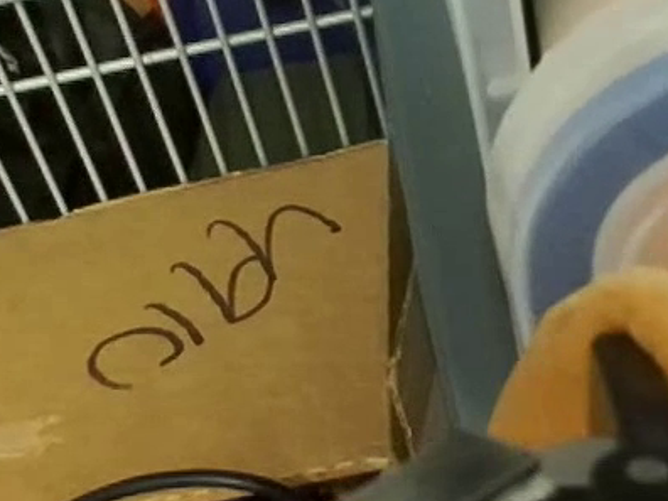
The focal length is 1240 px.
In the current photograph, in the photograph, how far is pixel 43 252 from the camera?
574 mm

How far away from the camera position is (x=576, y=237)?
189 mm

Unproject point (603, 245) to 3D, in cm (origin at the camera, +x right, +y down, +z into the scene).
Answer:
(4.2, -0.1, 18.8)

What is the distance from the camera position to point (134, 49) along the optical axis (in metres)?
0.553

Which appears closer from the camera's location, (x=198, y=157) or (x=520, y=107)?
(x=520, y=107)

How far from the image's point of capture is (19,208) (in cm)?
60.5

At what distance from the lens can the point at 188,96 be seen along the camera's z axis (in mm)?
583

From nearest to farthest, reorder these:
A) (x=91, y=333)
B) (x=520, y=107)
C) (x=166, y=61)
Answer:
(x=520, y=107) < (x=91, y=333) < (x=166, y=61)

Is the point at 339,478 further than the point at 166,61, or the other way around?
the point at 166,61

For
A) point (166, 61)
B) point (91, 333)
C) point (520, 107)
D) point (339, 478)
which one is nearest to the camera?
point (520, 107)

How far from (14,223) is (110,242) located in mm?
81

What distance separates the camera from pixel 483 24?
23.8 cm

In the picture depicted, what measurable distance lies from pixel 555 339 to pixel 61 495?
30.3 centimetres

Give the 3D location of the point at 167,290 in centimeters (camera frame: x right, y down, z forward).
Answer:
(-6.7, 1.7, 51.8)

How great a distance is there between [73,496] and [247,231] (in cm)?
14.6

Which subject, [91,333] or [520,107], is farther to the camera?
[91,333]

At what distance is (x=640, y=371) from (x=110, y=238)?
0.436 metres

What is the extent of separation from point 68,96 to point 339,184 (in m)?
0.135

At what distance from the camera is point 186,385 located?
46.5 cm

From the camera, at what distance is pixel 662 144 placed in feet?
0.589

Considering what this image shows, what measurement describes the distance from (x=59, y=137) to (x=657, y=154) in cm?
44.8

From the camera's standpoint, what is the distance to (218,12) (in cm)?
54.5

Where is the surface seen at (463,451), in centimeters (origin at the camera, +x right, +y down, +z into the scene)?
(1.3, 2.1, 12.7)
